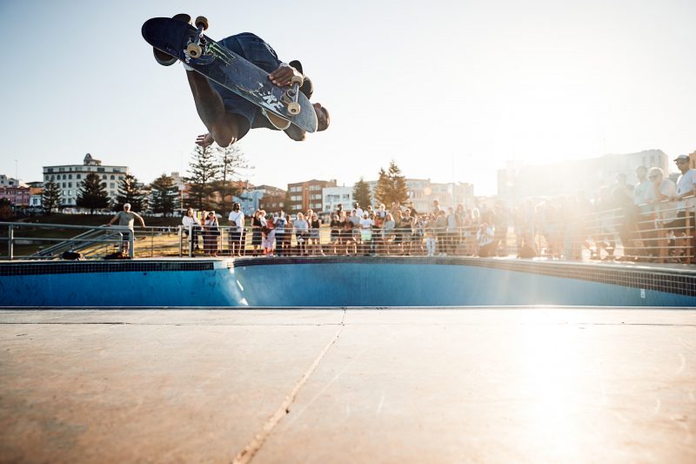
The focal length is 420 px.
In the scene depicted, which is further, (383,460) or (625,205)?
(625,205)

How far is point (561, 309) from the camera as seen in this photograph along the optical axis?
3625mm

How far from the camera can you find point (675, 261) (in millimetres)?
6477

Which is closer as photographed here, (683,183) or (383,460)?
(383,460)

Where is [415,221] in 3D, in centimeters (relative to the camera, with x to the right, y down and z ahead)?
(227, -35, 1414)

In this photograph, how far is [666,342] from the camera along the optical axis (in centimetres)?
226

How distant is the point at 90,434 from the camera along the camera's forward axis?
1161 millimetres

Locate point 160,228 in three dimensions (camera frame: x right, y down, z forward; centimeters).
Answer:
(-504, -9, 1127)

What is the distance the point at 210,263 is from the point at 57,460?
7113mm

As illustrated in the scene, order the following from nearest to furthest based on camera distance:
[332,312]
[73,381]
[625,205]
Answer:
[73,381] < [332,312] < [625,205]

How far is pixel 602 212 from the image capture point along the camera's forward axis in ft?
26.0

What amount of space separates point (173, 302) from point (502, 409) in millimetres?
7008

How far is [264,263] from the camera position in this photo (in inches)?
415

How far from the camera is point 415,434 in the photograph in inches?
45.8

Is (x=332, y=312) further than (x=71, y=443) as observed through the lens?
Yes

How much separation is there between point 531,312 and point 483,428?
255cm

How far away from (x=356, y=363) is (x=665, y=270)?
4599 mm

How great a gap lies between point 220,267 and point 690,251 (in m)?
7.71

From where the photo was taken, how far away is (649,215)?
7.04 metres

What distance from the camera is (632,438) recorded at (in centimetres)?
114

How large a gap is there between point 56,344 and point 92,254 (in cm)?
962

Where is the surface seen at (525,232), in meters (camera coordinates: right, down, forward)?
(4.61, 0.02, 10.86)

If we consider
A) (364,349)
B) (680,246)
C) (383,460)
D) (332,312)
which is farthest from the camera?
(680,246)
